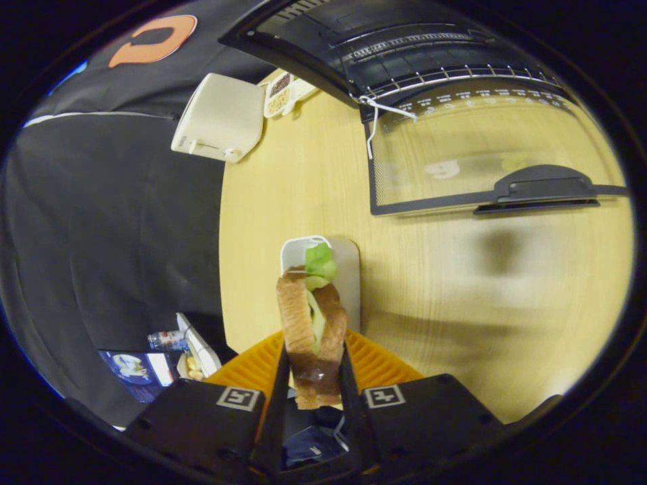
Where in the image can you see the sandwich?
(311, 316)

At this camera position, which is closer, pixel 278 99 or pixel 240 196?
pixel 278 99

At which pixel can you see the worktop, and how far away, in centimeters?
[294, 202], 29.0 centimeters

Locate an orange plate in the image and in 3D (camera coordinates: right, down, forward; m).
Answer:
(379,364), at (0.029, 0.071, 0.091)

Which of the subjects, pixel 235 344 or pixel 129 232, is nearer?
pixel 235 344

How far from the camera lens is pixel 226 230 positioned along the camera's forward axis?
0.444 m

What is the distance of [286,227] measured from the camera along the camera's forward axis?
0.986ft

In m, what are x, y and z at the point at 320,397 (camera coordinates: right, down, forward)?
(0.000, 0.102, 0.093)

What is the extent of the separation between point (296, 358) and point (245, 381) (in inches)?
1.41

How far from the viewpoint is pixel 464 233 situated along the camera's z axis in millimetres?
153

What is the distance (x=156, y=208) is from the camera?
69.6cm

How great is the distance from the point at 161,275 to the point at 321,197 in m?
0.939

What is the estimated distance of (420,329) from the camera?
0.563 feet

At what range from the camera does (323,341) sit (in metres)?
0.107

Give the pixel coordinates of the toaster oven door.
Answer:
[483, 162]

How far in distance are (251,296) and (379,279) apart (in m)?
0.258

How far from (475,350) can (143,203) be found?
1.057 meters

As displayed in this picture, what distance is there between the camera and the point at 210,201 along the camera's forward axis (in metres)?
0.865

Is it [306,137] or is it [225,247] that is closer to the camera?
[306,137]

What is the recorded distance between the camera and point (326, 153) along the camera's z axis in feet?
0.835

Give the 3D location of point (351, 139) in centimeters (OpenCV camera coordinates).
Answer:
(3.5, -14.1, 23.0)
